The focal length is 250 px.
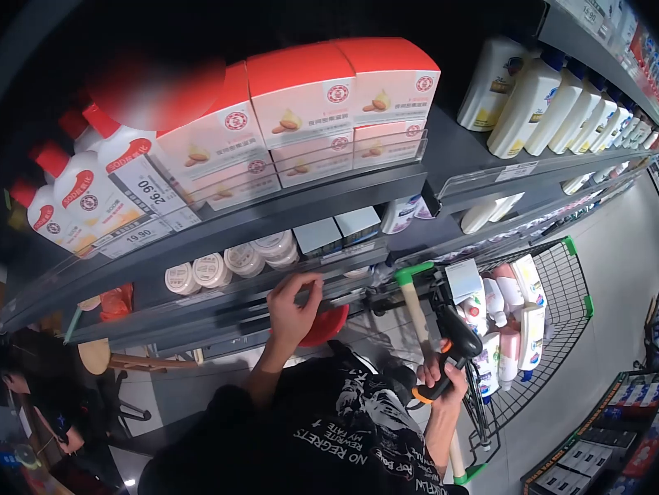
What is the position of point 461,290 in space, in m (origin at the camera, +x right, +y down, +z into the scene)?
(0.278, 0.090, 0.477)

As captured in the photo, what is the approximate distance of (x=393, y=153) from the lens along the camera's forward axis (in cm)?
22.5

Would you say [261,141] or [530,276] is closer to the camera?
[261,141]

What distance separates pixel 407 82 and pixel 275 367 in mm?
391

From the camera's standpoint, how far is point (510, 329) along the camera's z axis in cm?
63.6

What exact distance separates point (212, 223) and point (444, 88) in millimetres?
484

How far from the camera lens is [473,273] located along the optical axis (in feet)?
1.54

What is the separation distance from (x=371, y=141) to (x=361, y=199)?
5.8 cm

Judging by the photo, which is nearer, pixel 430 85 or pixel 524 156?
pixel 430 85

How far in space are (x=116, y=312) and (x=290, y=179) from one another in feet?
1.64

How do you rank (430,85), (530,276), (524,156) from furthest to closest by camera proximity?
(530,276)
(524,156)
(430,85)

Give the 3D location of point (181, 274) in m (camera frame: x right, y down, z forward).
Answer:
(-0.277, 0.050, 0.413)

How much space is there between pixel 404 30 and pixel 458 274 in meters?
0.54

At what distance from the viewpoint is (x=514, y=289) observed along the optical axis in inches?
25.37

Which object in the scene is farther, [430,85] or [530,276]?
[530,276]

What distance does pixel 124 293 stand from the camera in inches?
16.66

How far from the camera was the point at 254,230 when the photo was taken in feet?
0.76

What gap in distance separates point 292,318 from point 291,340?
0.04m

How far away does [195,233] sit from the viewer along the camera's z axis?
22.2 cm

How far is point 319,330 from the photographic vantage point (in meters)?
1.15

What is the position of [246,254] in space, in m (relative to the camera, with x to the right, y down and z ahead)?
(-0.144, 0.012, 0.424)

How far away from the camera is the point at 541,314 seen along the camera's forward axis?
55.1cm

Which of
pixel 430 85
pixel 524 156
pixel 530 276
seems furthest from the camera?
pixel 530 276
